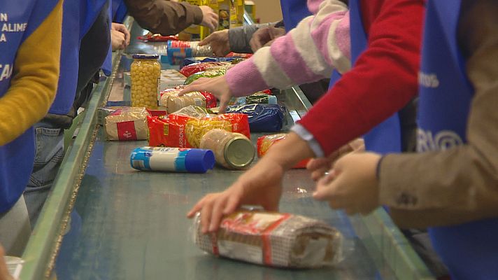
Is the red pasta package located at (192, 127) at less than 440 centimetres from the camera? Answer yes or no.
yes
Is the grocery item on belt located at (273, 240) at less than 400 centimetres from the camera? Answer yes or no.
yes
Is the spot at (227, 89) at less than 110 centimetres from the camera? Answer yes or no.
no
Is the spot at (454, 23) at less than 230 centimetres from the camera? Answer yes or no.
yes
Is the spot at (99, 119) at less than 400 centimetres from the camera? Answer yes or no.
yes
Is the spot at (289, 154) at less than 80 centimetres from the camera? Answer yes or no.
no
